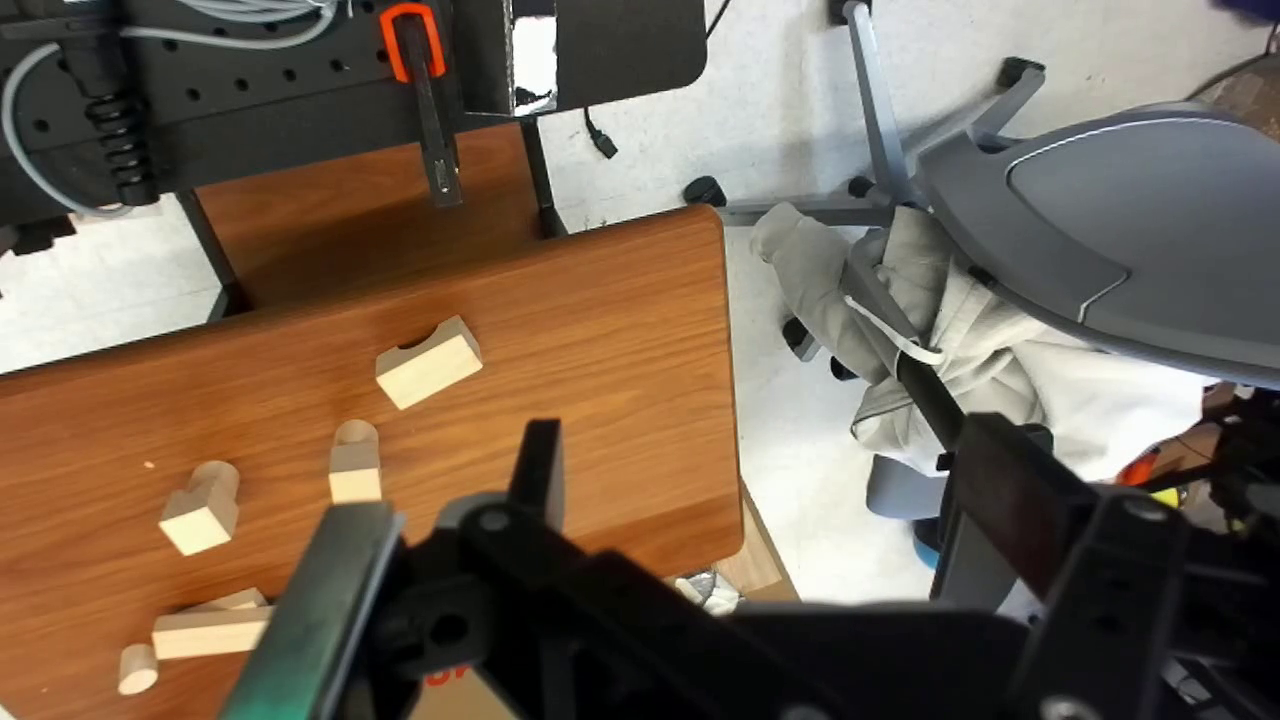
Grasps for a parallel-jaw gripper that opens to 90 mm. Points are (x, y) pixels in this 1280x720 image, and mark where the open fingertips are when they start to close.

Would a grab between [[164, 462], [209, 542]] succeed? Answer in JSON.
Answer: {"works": true}

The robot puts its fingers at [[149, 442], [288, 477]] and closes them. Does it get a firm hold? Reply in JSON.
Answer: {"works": false, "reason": "slips"}

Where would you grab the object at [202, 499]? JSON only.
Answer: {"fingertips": [[153, 482], [259, 509]]}

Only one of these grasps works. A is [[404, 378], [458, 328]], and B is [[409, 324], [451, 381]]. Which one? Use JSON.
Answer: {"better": "B", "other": "too_narrow"}

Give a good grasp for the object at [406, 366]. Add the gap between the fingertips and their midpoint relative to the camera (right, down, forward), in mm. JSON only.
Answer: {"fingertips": [[437, 293], [483, 379]], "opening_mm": 71, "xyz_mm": [-118, -16, 480]}

